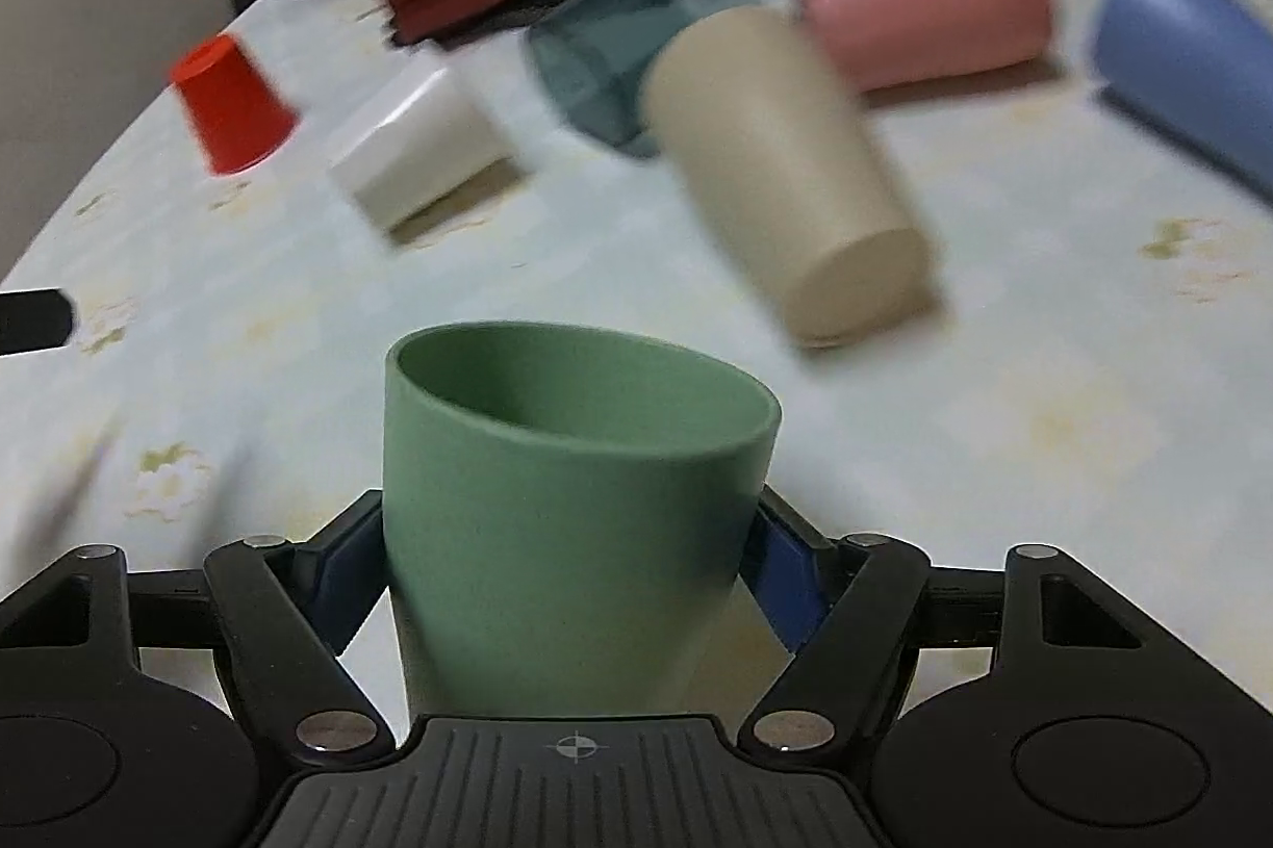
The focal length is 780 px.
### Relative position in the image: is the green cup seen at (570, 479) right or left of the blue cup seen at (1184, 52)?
Left

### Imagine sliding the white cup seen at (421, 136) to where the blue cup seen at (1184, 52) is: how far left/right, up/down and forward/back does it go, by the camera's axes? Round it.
Right 29 cm / up 3 cm / back 8 cm

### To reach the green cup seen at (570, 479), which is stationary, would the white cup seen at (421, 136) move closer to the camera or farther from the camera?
Closer

